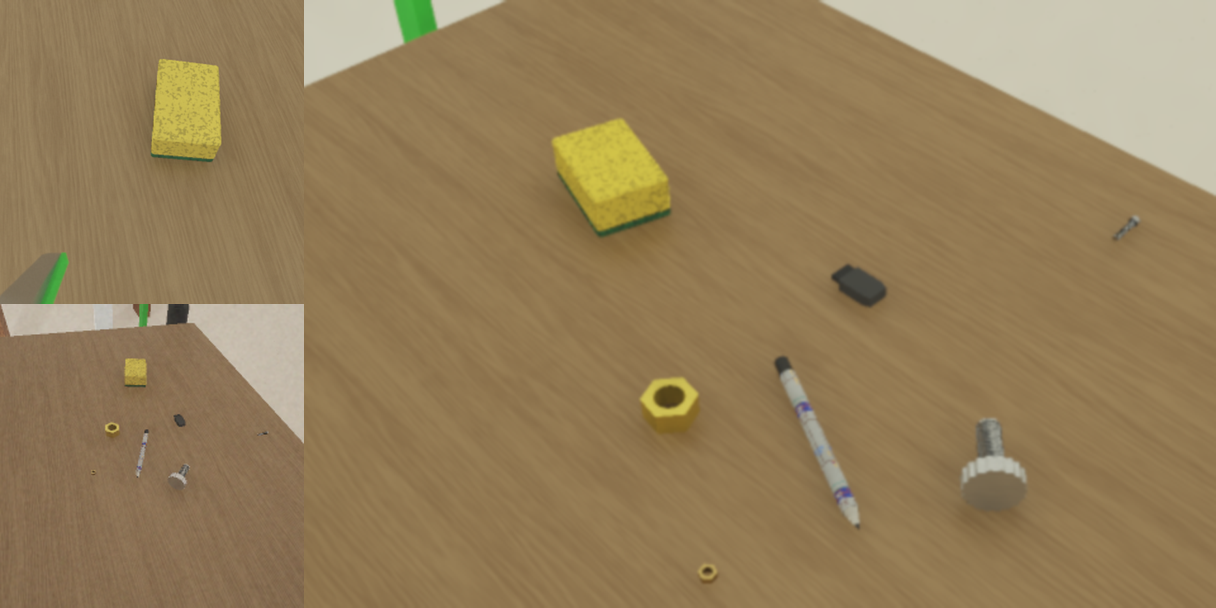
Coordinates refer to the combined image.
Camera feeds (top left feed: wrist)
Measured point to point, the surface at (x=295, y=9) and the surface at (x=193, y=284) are 38 cm apart.
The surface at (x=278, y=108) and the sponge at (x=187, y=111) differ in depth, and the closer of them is the sponge at (x=187, y=111).
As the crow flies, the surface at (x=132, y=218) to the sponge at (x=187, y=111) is 11 cm.
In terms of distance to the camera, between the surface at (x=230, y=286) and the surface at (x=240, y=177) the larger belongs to the surface at (x=240, y=177).
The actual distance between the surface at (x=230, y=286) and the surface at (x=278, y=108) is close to 20 cm.
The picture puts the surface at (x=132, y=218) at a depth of 29 cm.
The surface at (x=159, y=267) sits 27 cm from the camera.
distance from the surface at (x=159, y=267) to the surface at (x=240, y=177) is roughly 11 cm
